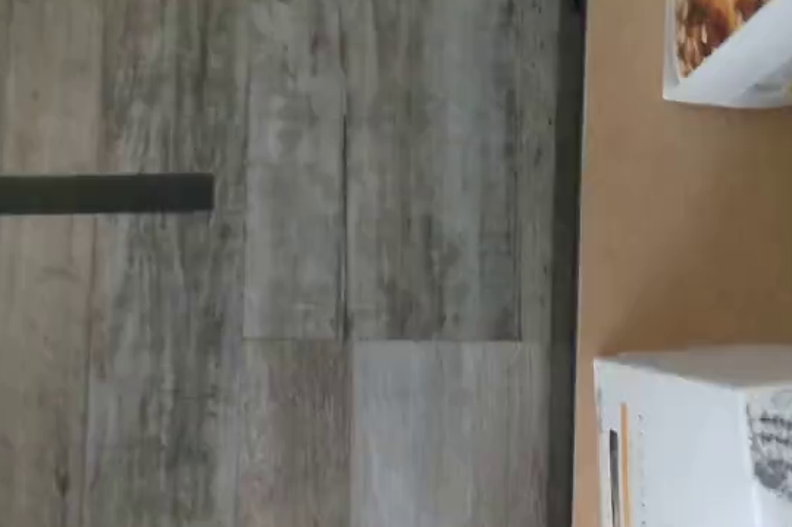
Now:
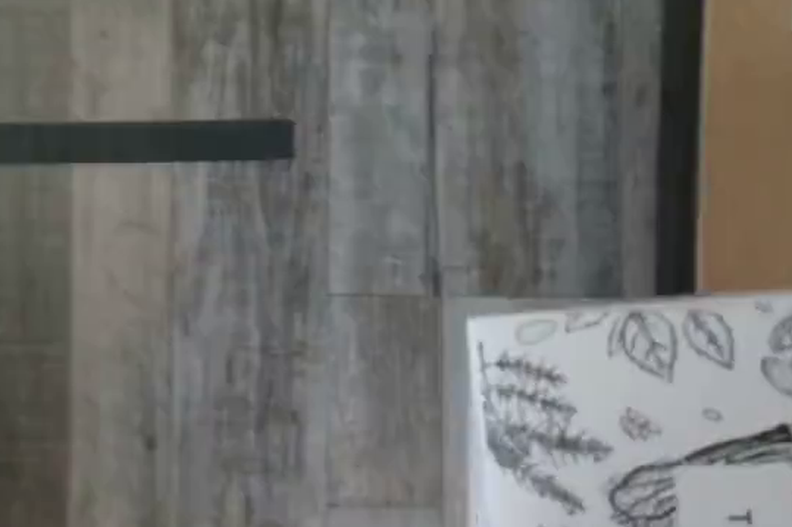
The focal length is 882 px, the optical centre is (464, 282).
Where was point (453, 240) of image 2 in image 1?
[363, 287]
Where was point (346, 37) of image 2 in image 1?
[265, 99]
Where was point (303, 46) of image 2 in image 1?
[224, 106]
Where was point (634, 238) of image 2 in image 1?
[533, 288]
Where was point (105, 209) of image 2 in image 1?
[28, 256]
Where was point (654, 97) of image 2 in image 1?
[551, 158]
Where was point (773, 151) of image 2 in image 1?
[644, 206]
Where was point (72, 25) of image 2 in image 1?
[6, 84]
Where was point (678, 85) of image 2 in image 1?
[572, 148]
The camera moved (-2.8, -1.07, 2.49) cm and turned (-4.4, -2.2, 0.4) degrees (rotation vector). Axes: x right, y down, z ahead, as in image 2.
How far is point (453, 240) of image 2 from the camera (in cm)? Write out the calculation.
Match in image 1: (363, 287)
Lens distortion: small
Without the rotation = (363, 287) rotated by (4.4, 2.2, -0.4) degrees = (397, 220)
Parallax in x = 397 - 453 = -56 px
Pixels from centre = 397 - 464 = -67 px
Depth = (focal length · move right - pixels from centre · move ahead) / parallax = (882 · (-2.8) - (-67) · 2.49) / (-56) = (-2469.6 - (-166.83)) / (-56) = -2302.77 / (-56) = 41.1 cm
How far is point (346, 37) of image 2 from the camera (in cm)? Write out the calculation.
Match in image 1: (265, 99)
Lens distortion: small
Without the rotation = (265, 99) rotated by (4.4, 2.2, -0.4) degrees = (295, 30)
Parallax in x = 295 - 346 = -51 px
Pixels from centre = 295 - 464 = -169 px
Depth = (focal length · move right - pixels from centre · move ahead) / parallax = (882 · (-2.8) - (-169) · 2.49) / (-51) = (-2469.6 - (-420.81)) / (-51) = -2048.79 / (-51) = 40.2 cm
